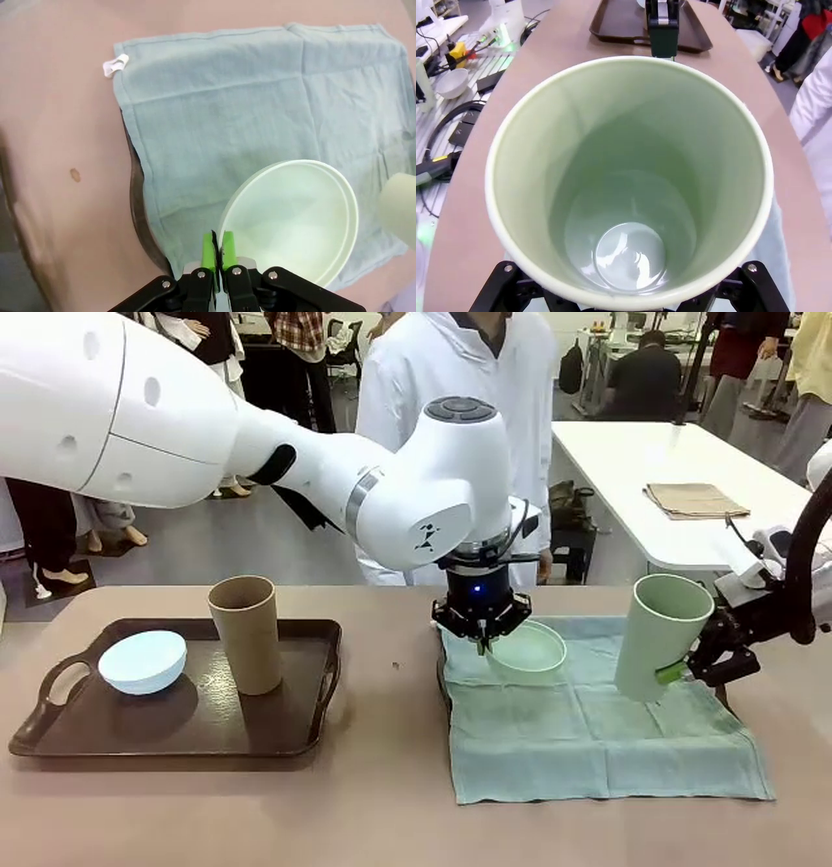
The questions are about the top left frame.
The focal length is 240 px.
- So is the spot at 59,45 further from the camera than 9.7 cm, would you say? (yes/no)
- yes
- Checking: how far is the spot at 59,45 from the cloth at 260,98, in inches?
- 8.8 in or so.
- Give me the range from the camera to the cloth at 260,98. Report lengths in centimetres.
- The camera is 23.9 cm from the cloth at 260,98.
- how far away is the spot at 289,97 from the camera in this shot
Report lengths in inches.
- I'd estimate 9.7 in.
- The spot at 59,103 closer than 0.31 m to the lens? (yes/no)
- yes
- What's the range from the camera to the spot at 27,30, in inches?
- 7.1 in, roughly.
